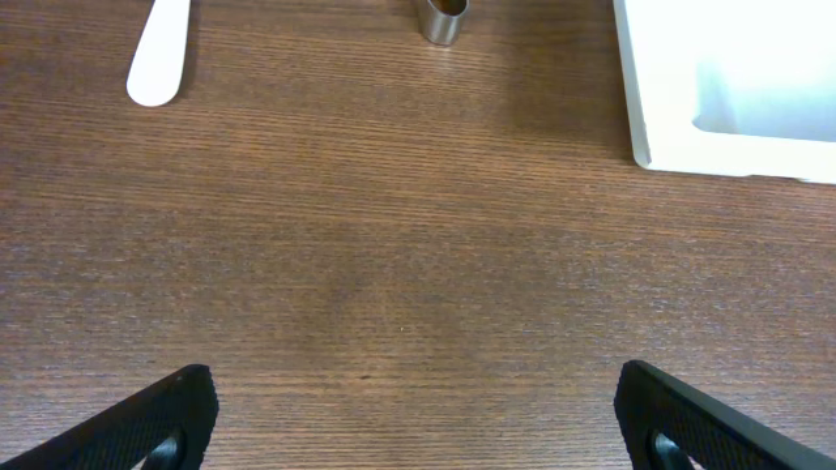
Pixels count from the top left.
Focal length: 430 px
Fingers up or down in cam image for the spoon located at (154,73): up
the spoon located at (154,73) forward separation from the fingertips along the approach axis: 0.134 m
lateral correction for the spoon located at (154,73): left 0.120 m
